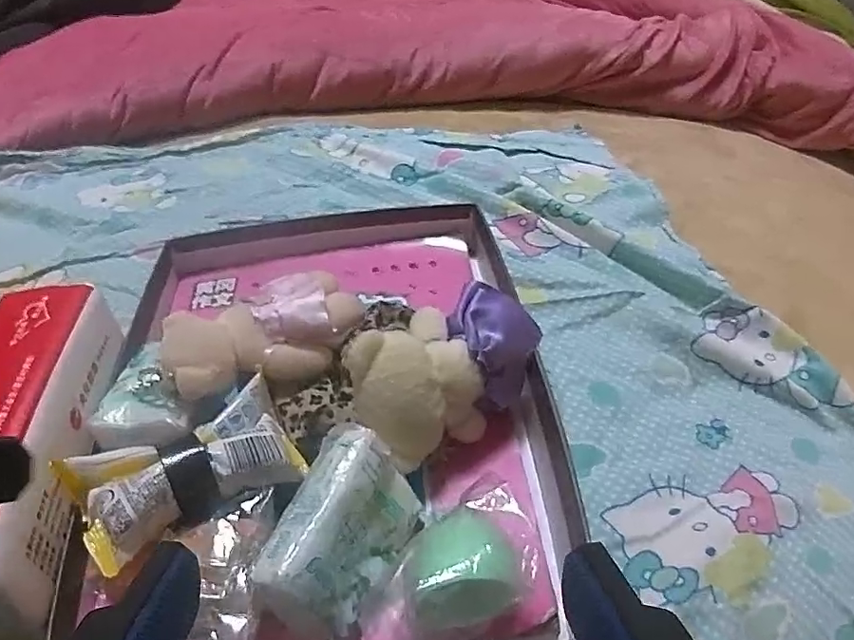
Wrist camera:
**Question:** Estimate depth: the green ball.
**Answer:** 201 mm.

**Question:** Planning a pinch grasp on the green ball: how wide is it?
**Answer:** 40 mm.

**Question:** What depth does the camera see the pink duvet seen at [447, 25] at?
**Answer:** 615 mm.

